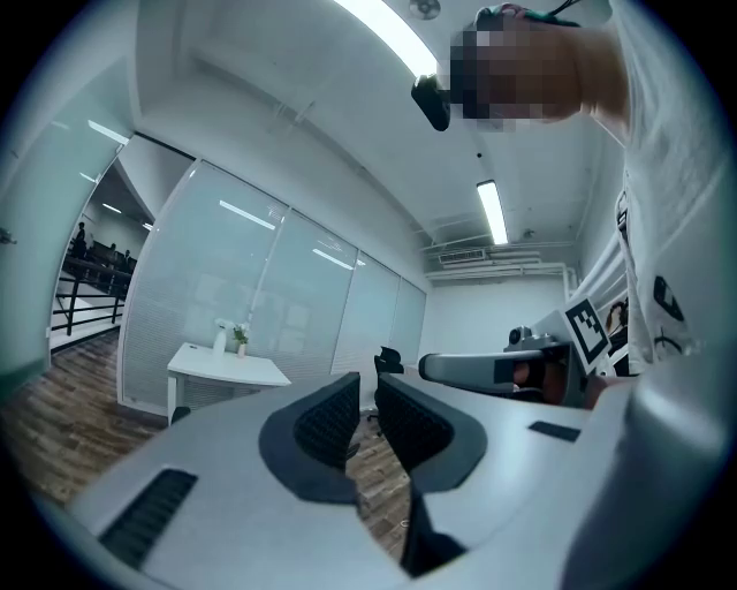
camera range to point (411, 189): 7.5 ft.
camera range to point (260, 224): 4.7 ft.
camera range to point (317, 304): 6.2 ft.
camera range to point (321, 335): 6.2 ft.
camera range to point (236, 251): 4.2 ft.
camera range to point (378, 259): 8.5 ft.
